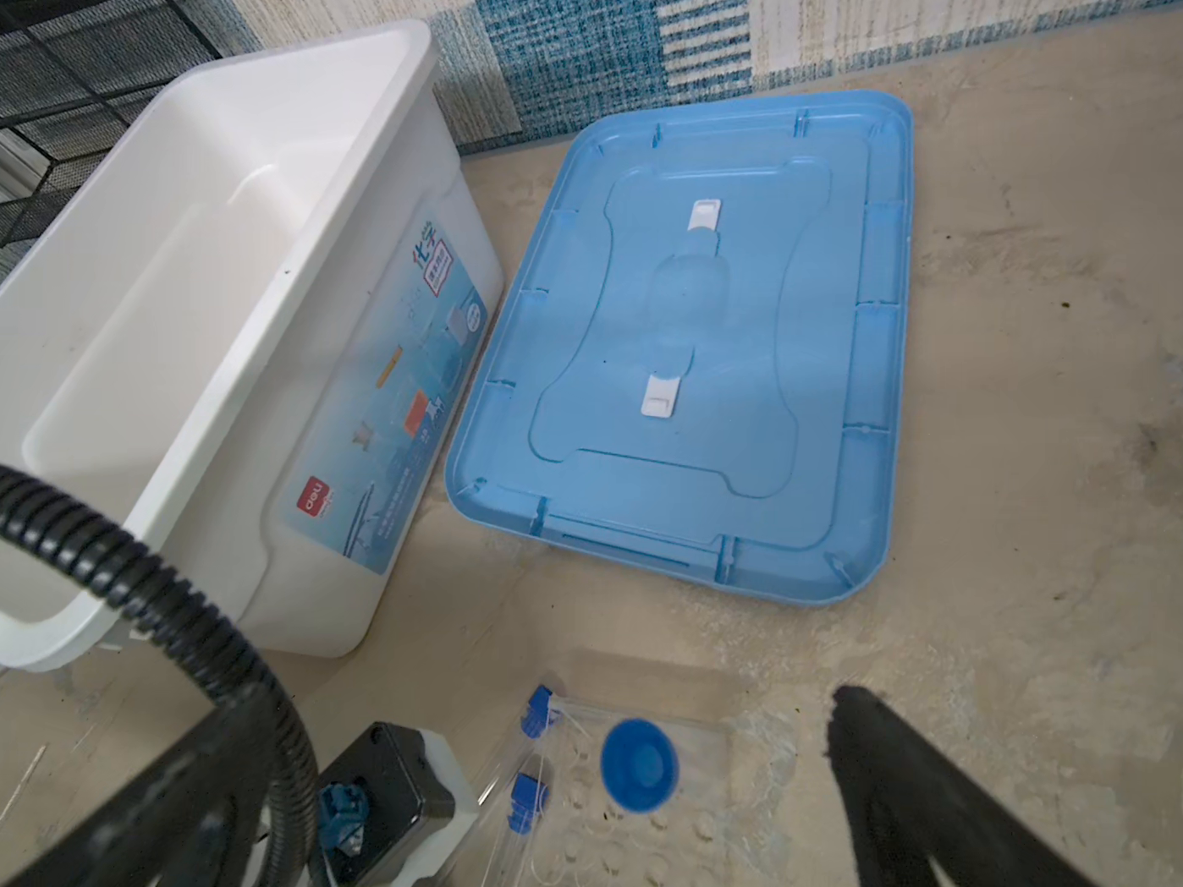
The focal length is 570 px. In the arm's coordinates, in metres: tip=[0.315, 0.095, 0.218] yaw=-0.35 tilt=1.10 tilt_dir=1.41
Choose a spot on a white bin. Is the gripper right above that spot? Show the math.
White bin: pixel (96, 382)
Going straight down, the gripper lands at: (699, 784)
Offset right in the image ≈ -0.334 m
Offset up in the image ≈ 0.205 m
Image right, in the arm's axes = (cos(yaw), sin(yaw)) = (cos(-0.35), sin(-0.35)) = (0.939, -0.343)
Image up, in the arm's axes = (-sin(yaw), cos(yaw)) = (0.343, 0.939)
Move = offset right × image right + offset up × image up = -0.334 × (0.939, -0.343) + 0.205 × (0.343, 0.939) = (-0.243, 0.307) m
Goal = tip + move = (0.315, 0.095) + (-0.243, 0.307) = (0.072, 0.402) m
Distance to move = √((-0.243)² + 0.307²) = 0.392 m
Lined up (within 0.02 m)? 0.392 ≥ 0.02, so no
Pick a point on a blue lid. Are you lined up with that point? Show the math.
Blue lid: pixel (676, 435)
Going straight down, the gripper lands at: (699, 784)
Offset right in the image ≈ 0.011 m (as if seen from straight overhead; perspective puts the point's pixel left of the landing spot)
Offset up in the image ≈ 0.159 m
Image right, in the arm's axes = (cos(yaw), sin(yaw)) = (cos(-0.35), sin(-0.35)) = (0.939, -0.343)
Image up, in the arm's axes = (-sin(yaw), cos(yaw)) = (0.343, 0.939)
Move = offset right × image right + offset up × image up = 0.011 × (0.939, -0.343) + 0.159 × (0.343, 0.939) = (0.065, 0.146) m
Goal = tip + move = (0.315, 0.095) + (0.065, 0.146) = (0.380, 0.241) m
Distance to move = √(0.065² + 0.146²) = 0.160 m
Lined up (within 0.02 m)? 0.160 ≥ 0.02, so no
